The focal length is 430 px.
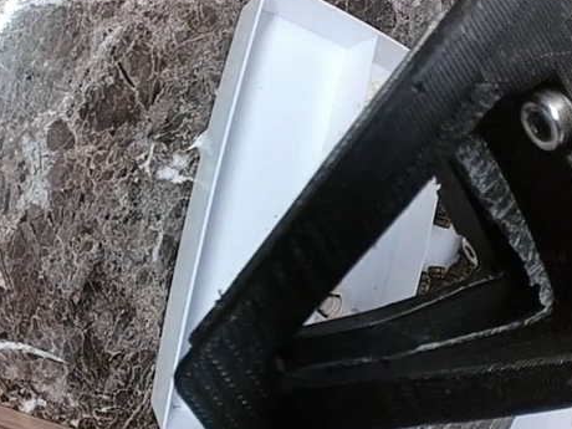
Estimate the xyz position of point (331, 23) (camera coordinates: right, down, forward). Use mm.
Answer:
(28, -118, 245)

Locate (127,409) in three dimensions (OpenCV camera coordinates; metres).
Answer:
(-0.098, 0.119, 0.230)

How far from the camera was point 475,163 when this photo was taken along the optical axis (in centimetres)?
5.7

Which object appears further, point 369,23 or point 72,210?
point 369,23

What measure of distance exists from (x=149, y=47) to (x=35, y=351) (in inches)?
7.18

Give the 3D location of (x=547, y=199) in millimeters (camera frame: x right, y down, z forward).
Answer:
(35, -2, 50)

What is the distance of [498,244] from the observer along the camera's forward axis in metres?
0.075

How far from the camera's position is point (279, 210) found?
0.868ft

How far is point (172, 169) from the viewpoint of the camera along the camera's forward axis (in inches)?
9.19

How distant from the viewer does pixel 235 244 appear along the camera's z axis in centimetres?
25.3

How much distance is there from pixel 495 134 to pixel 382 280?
10.48 inches

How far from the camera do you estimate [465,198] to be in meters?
0.078

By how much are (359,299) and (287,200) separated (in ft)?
0.305

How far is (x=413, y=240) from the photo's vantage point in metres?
0.296

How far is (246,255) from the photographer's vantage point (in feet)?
0.843

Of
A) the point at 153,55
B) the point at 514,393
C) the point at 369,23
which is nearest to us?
the point at 514,393

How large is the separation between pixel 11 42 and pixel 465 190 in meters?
0.227

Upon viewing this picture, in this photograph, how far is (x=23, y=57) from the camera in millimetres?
187

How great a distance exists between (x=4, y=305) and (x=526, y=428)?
0.590m

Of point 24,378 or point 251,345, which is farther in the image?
point 24,378

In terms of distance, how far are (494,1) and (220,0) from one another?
23.1 cm

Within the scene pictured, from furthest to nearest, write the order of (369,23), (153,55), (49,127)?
1. (369,23)
2. (153,55)
3. (49,127)

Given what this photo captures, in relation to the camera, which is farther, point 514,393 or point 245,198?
point 245,198
